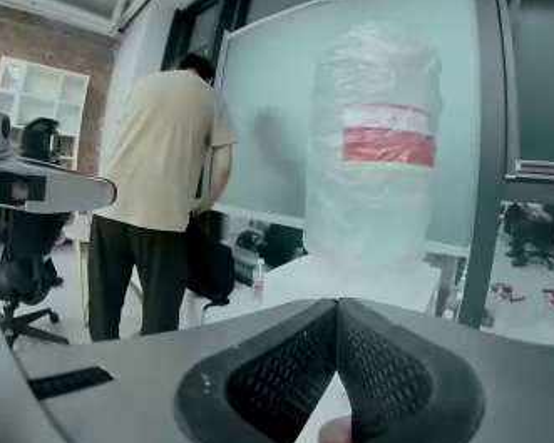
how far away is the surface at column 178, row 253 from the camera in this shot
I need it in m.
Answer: 1.018 meters
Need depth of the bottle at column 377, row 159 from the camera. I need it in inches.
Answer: 14.7 inches
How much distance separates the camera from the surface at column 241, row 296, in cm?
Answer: 134.7 centimeters
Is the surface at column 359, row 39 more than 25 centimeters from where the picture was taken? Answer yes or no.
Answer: yes
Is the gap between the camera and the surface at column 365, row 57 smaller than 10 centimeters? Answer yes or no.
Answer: no
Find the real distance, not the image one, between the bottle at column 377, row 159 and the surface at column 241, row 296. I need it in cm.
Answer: 114.3 centimeters
